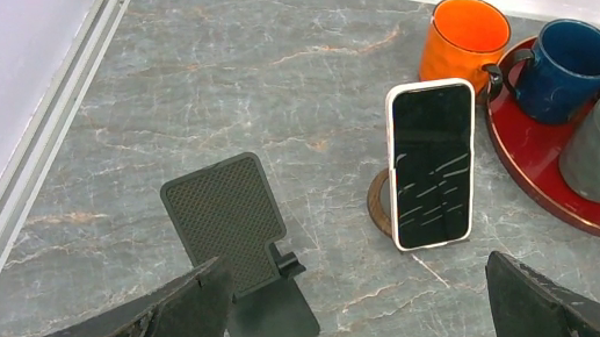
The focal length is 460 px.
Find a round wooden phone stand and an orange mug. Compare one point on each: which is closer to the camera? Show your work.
Round wooden phone stand: at (377, 196), depth ≈ 46.3 cm
Orange mug: at (483, 34), depth ≈ 51.2 cm
Depths: 46.3 < 51.2
Answer: round wooden phone stand
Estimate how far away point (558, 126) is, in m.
0.542
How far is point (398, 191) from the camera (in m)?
0.395
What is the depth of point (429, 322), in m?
0.414
